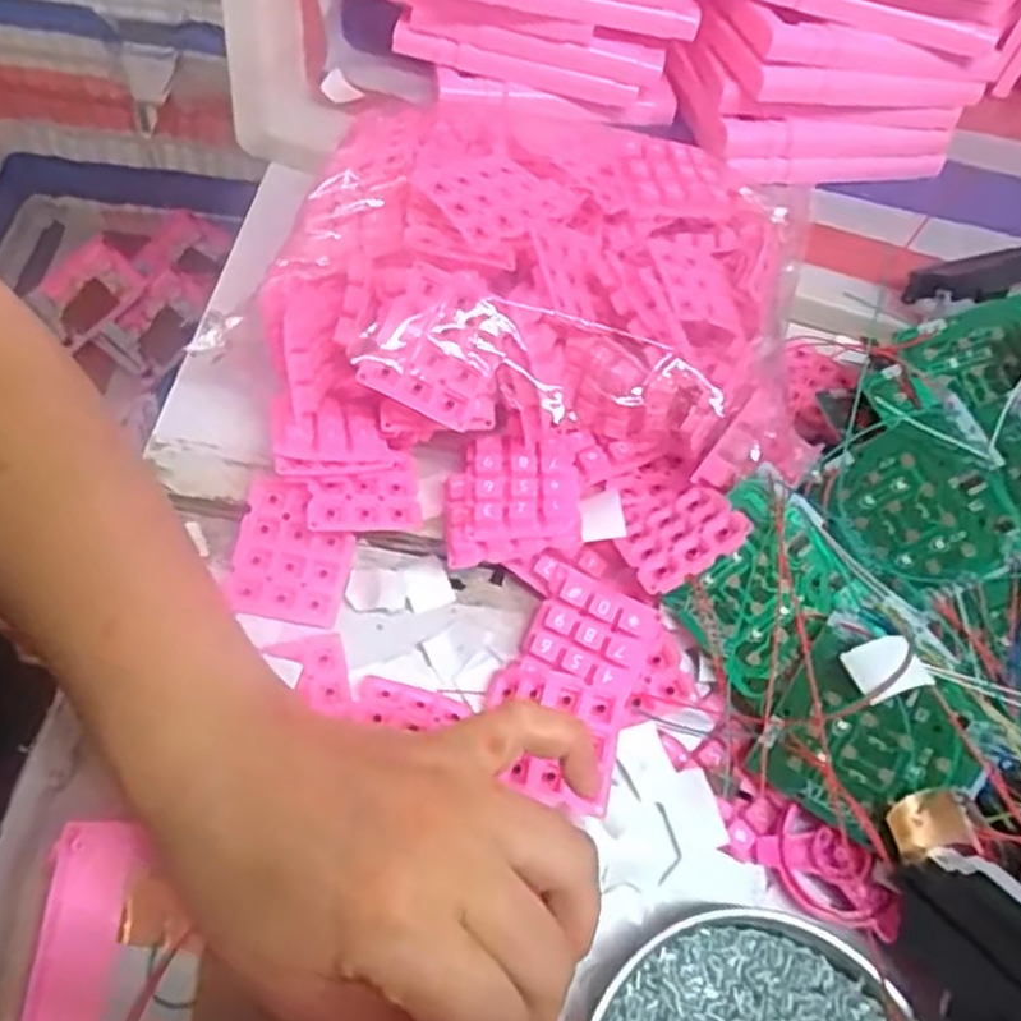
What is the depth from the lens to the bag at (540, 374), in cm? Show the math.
Edge pixels: (258, 319), (784, 319)
Physical size across the view ≈ 25.3 cm
Apparent size = 784 − 258 = 526 px
Focal length ≈ 850 px
Distance from the camera = focal length × physical size ÷ apparent size = 850 × 25.3 ÷ 526 = 40.9 cm
